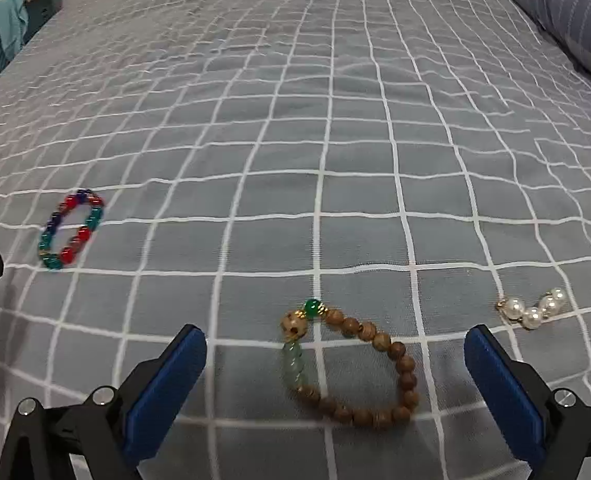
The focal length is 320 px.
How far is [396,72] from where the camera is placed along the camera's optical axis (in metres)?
0.300

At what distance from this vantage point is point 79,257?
17.4 cm

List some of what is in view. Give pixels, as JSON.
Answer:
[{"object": "brown wooden bracelet", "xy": [356, 368]}]

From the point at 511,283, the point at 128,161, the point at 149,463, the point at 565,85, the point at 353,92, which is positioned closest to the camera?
the point at 149,463

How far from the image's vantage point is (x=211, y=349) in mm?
138

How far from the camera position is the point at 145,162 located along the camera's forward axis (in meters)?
0.225

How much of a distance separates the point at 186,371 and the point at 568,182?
29.5 centimetres

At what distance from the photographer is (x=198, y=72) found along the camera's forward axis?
0.318 metres

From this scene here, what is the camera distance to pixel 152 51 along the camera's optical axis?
387mm

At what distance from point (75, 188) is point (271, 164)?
0.166 meters

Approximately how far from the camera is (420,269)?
15.5cm

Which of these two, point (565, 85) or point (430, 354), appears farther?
point (565, 85)

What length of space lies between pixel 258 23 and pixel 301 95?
0.255 metres

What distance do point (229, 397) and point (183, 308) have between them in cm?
5.0

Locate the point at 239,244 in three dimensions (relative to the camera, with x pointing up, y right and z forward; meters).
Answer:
(-0.002, -0.030, 0.172)

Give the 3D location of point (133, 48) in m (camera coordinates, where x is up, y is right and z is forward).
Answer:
(0.311, -0.280, 0.413)

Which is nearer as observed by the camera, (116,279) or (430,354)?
(430,354)

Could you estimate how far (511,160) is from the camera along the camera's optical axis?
0.680 feet
